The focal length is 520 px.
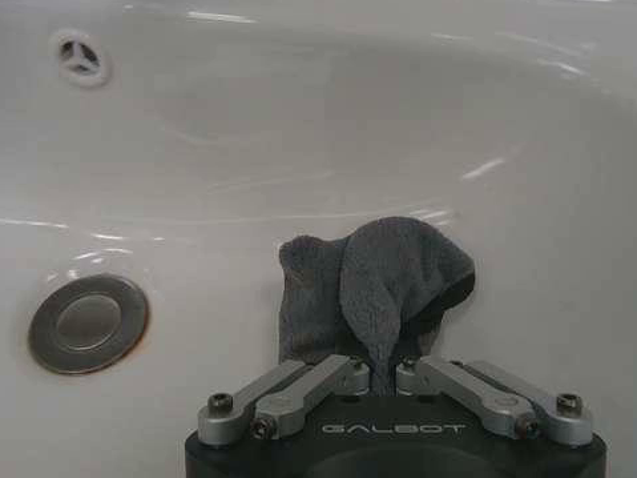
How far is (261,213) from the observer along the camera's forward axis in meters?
0.291

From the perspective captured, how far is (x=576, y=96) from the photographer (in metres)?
0.208

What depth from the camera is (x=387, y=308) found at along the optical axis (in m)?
0.182

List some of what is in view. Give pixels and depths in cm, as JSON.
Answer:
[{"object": "dark grey towel", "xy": [377, 278], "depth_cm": 18.9}]

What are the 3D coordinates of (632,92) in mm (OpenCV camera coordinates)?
(128, -60, 202)

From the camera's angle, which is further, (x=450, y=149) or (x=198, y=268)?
(x=198, y=268)

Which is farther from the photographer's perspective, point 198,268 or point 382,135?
point 198,268

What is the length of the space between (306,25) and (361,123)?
5.3 cm

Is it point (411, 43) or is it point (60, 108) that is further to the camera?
point (60, 108)

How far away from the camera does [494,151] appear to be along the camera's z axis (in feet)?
0.806

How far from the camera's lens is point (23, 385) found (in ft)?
0.860

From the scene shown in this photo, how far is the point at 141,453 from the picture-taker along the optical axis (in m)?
0.241

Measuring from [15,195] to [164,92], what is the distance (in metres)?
0.115

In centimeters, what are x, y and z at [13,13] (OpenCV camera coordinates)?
(-14.1, -10.5, 24.5)

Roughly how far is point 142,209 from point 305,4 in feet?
0.471

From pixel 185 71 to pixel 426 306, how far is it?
0.161 m

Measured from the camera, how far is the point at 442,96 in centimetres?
24.0

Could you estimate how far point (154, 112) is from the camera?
26.9cm
